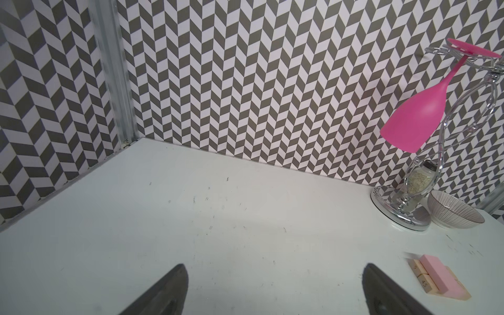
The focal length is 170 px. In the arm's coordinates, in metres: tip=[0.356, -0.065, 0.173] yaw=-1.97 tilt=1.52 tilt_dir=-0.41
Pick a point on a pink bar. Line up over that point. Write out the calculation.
Pink bar: pixel (449, 287)
Spot straight below the gripper: below the image
Error right in the image ~ 0.328 m
Error up in the image ~ 0.100 m
Image right, in the arm's axes = (cos(yaw), sin(yaw)) = (cos(-1.97), sin(-1.97)) = (-0.389, -0.921)
Image up, in the arm's axes = (-sin(yaw), cos(yaw)) = (0.921, -0.389)
Move = error right * image right + error up * image up = 0.328 * (-0.389, -0.921) + 0.100 * (0.921, -0.389) = (-0.035, -0.341) m
New position = tip + move = (0.356, -0.065) + (-0.035, -0.341) = (0.321, -0.406) m
Length of the move = sqrt((-0.035)**2 + (-0.341)**2) = 0.343 m
Lined up already (within 0.02 m)? 0.343 >= 0.02, so no
